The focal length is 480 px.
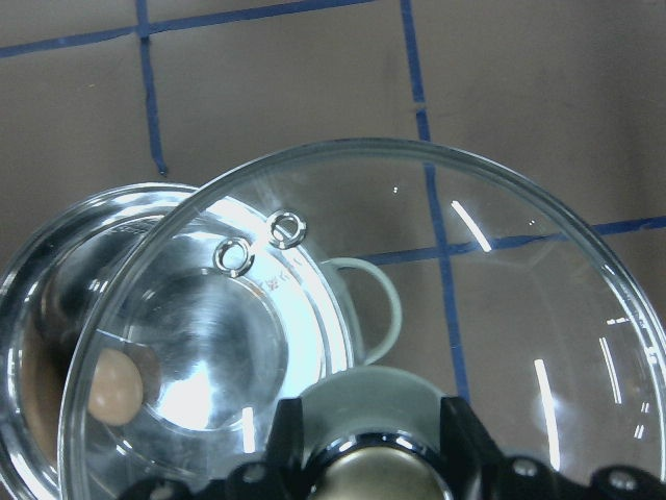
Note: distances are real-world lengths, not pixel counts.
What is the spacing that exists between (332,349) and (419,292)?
0.474 ft

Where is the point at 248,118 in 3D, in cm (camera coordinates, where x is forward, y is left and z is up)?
(43.4, 8.2, 11.6)

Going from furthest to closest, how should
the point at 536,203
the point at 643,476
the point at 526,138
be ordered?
the point at 526,138, the point at 536,203, the point at 643,476

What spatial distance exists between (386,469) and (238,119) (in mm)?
366

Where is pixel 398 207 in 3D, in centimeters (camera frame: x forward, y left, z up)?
(42.4, -5.2, 3.4)

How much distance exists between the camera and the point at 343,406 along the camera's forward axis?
0.151 meters

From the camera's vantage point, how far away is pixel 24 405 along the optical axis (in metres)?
0.312

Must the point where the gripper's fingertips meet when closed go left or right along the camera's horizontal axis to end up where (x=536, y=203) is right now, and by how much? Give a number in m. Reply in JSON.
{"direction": "right", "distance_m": 0.071}

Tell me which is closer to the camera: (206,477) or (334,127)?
(206,477)

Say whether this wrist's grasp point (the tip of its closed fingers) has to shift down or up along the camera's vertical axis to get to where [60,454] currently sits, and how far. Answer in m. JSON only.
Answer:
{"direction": "down", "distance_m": 0.025}

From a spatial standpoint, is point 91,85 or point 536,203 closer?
point 536,203

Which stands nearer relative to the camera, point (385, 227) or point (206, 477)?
point (206, 477)

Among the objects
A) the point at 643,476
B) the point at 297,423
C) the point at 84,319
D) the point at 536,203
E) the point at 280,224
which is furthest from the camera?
the point at 84,319

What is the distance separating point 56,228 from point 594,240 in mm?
305

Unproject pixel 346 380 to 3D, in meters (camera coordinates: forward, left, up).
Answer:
(0.161, -0.002, -0.045)

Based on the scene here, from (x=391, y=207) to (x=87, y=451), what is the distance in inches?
11.62

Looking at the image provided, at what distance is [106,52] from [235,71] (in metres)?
0.122

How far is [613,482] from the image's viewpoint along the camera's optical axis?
0.102m

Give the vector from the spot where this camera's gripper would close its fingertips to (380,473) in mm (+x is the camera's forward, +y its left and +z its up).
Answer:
(-29, 0, -1)

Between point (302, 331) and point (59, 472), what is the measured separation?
0.142m

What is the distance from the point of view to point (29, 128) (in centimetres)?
44.2

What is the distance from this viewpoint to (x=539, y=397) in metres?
0.412

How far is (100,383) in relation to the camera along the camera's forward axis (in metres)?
0.216

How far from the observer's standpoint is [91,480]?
0.199 meters

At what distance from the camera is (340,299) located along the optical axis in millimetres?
298

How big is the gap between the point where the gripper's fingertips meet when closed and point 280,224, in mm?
117

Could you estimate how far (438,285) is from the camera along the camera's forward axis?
421 millimetres
